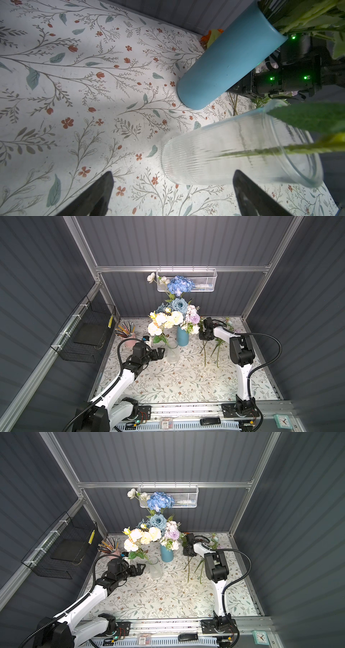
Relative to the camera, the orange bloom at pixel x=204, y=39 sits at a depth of 466 mm.
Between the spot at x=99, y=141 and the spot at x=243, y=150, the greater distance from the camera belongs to the spot at x=99, y=141.
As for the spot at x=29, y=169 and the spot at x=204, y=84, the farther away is the spot at x=204, y=84.
